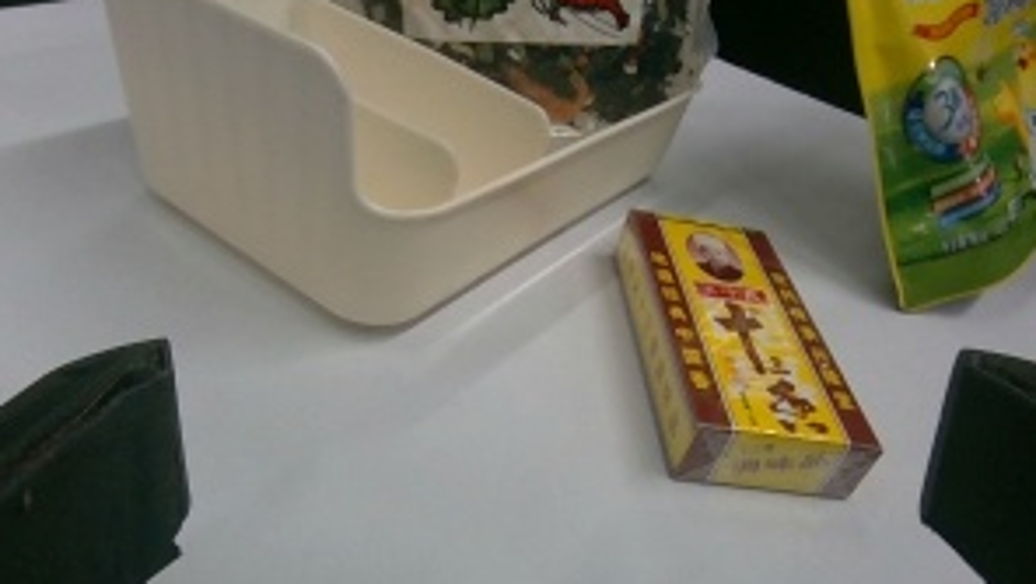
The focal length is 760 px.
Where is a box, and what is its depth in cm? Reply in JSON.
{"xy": [764, 424], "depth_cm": 21.7}
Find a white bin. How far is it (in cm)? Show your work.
Pixel: (425, 197)
Edges: (108, 21), (557, 226)
Size in the image = √((557 − 108)² + (226 − 21)²) = 494 px
True size ≈ 16.6 cm
Distance from the camera = focal length × true size ÷ size in the image = 760 × 16.6 ÷ 494 = 25.5 cm
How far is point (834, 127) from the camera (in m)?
0.498
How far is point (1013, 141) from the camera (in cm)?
32.0
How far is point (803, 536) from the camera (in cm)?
21.9
